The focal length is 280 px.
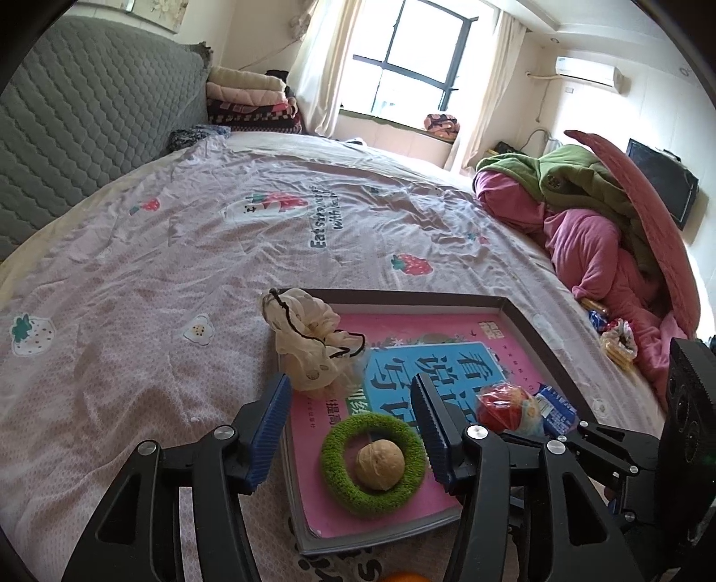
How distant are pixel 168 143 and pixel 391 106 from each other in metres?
2.889

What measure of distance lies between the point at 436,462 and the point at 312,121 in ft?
8.380

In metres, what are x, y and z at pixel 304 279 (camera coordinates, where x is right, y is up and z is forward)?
(-0.059, 0.033, 0.327)

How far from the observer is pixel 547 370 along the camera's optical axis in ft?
0.878

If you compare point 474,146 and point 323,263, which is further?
point 474,146

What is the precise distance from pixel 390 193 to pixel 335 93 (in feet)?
6.708

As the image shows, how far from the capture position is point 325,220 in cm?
45.5

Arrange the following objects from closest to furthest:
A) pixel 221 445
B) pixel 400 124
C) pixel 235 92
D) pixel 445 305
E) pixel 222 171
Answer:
pixel 221 445, pixel 445 305, pixel 222 171, pixel 235 92, pixel 400 124

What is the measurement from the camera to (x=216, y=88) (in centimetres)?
109.2

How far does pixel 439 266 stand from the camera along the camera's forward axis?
441 mm

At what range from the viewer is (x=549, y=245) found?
26.14 inches

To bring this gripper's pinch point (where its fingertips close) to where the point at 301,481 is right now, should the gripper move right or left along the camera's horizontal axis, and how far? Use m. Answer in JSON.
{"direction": "left", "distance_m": 0.034}

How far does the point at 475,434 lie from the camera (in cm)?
7.3

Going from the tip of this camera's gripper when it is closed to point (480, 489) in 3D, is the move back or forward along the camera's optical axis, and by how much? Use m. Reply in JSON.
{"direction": "back", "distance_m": 0.078}

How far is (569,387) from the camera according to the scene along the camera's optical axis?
9.20 inches

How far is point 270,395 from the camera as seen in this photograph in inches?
3.91

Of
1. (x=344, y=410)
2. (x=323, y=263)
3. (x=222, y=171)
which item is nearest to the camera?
(x=344, y=410)

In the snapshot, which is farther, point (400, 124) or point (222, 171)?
point (400, 124)

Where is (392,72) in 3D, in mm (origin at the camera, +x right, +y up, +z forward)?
(466, 2805, 2400)

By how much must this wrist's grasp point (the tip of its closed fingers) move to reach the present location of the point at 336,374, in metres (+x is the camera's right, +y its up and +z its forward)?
(-0.012, -0.012, 0.059)

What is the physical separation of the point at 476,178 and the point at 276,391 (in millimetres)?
1160

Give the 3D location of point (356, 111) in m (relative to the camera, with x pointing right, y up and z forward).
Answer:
(0.026, 1.907, 2.211)

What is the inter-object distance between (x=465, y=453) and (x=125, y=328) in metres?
0.271

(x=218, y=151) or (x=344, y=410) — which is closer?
(x=344, y=410)

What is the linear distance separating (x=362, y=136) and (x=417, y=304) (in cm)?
266.3

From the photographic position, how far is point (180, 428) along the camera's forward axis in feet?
0.510

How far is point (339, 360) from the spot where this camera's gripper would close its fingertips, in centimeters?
6.8
